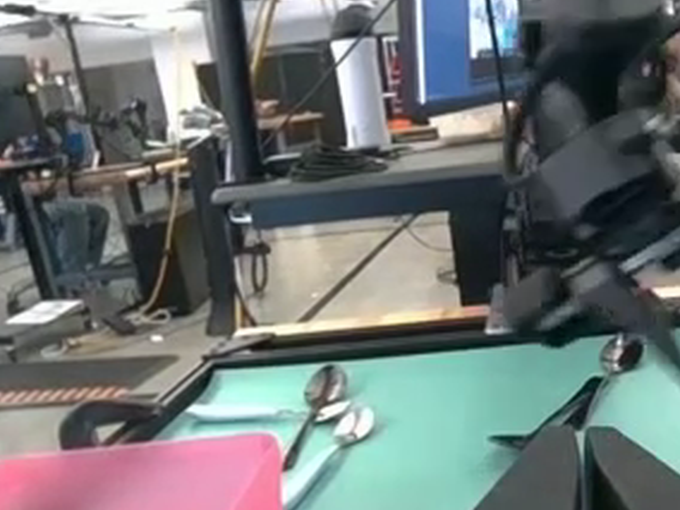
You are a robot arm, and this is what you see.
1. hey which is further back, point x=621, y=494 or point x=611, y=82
Point x=611, y=82.
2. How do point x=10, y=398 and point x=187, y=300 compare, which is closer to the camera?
Point x=10, y=398.
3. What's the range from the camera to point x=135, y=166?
15.4ft.
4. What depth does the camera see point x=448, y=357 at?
2.5ft.
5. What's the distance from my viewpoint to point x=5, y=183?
13.5ft.
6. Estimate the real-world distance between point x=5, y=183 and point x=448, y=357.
12.3ft.
